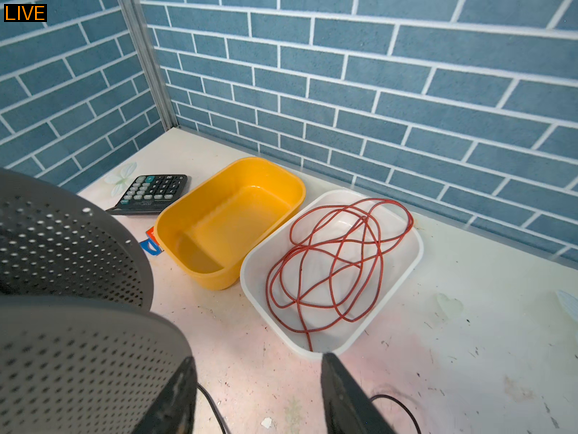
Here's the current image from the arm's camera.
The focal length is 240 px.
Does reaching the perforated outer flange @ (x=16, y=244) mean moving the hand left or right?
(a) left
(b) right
a
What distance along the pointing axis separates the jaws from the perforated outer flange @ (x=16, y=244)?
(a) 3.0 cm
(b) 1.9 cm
a
